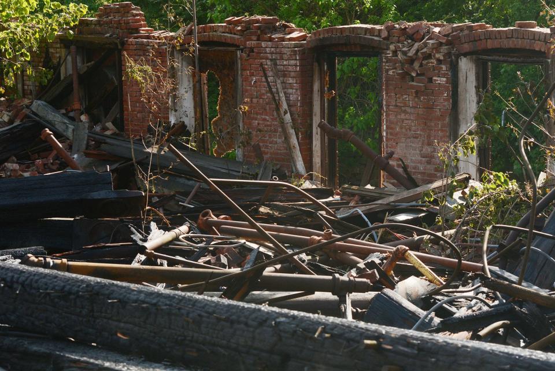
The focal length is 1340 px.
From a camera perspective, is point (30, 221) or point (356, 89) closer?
point (30, 221)

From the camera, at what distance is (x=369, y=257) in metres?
8.69

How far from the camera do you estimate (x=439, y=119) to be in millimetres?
16422

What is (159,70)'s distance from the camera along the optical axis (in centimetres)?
2219

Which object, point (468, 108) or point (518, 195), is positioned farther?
point (468, 108)

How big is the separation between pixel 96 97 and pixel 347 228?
573 inches

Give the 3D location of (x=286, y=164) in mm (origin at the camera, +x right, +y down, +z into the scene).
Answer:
(133, -308, 19906)

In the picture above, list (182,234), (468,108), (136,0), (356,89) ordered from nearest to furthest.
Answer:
(182,234), (468,108), (356,89), (136,0)

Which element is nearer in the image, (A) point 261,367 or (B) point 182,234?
(A) point 261,367

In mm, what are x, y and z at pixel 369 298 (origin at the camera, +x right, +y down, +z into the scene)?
(476, 586, 6977)

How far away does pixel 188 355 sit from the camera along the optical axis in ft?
14.7

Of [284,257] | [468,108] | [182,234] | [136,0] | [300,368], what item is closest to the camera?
[300,368]

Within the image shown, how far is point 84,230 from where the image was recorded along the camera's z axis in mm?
10594

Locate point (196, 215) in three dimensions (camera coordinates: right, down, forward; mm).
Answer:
(-744, 272, 12391)

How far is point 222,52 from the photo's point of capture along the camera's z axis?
70.2 feet

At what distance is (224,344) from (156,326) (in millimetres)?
310

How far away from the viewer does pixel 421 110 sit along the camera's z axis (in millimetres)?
16734

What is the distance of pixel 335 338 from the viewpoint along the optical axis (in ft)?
13.4

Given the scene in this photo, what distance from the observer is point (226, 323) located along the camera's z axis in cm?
441

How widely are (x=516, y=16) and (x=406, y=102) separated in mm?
12031

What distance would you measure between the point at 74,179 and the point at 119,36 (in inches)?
521

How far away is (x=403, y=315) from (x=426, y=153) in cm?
1072

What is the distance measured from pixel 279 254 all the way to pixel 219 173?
8747 mm
